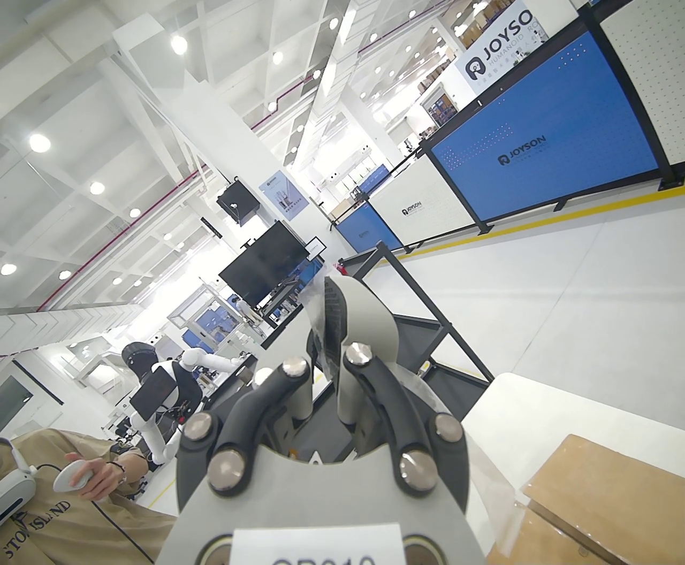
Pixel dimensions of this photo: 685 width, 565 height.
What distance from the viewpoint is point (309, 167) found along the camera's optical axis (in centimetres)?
583.5

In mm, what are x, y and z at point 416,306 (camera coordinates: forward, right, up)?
(2402, 705, -262)

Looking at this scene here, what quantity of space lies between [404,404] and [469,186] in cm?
282.5

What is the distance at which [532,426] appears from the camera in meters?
0.545

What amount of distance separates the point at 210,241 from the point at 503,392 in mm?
5711

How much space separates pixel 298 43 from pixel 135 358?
4842mm

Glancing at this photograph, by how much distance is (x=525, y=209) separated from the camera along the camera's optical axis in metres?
2.200

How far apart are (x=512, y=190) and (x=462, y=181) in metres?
0.450

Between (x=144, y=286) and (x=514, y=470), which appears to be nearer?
(x=514, y=470)

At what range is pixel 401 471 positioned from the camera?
56mm

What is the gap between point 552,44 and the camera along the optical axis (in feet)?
4.583

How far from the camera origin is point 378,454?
0.062m

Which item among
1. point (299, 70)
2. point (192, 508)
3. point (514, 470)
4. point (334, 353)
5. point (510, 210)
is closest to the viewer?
point (192, 508)

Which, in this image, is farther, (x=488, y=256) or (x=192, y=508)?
(x=488, y=256)

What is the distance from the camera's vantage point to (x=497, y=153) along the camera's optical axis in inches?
81.28

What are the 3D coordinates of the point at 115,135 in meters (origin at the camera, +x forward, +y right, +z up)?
(3.081, -2.931, 1.874)

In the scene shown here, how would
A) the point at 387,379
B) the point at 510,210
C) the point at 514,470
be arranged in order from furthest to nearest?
the point at 510,210
the point at 514,470
the point at 387,379

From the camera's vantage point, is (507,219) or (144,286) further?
(144,286)

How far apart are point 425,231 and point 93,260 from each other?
5.421 m

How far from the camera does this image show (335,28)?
3.902 metres

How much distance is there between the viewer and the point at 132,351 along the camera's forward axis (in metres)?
1.444

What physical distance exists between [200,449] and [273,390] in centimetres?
2.2

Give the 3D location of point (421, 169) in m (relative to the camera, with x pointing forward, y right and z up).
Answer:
(2.721, 0.863, 1.170)
